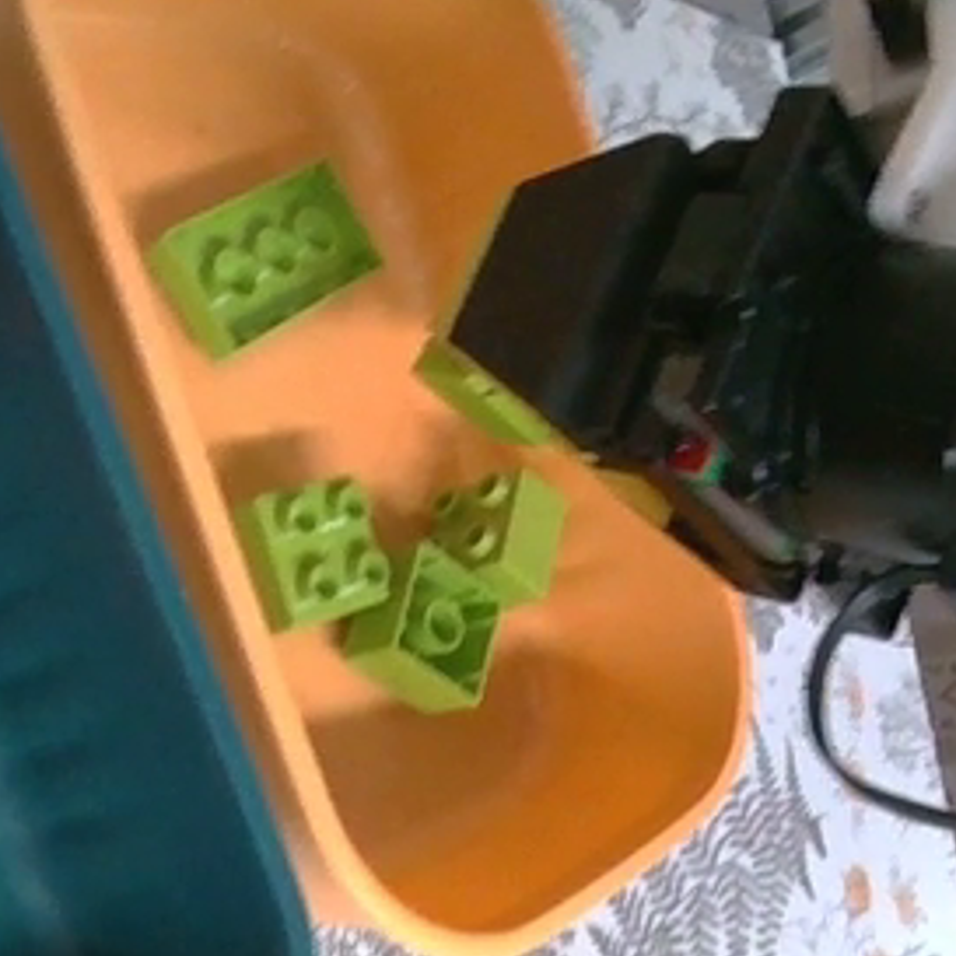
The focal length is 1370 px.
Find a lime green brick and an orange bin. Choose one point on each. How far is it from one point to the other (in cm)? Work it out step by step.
Lime green brick: at (250, 264), depth ≈ 32.8 cm
Orange bin: at (208, 12), depth ≈ 33.4 cm
Offset in the image plane ≈ 6.5 cm
Depth offset = 33.4 − 32.8 = 0.6 cm
Distance = √(offset in the image plane² + depth offset²) = √(6.5² + 0.6²) = 6.5 cm
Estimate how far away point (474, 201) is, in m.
0.377
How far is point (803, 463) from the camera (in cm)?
24.1
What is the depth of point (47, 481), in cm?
24.0
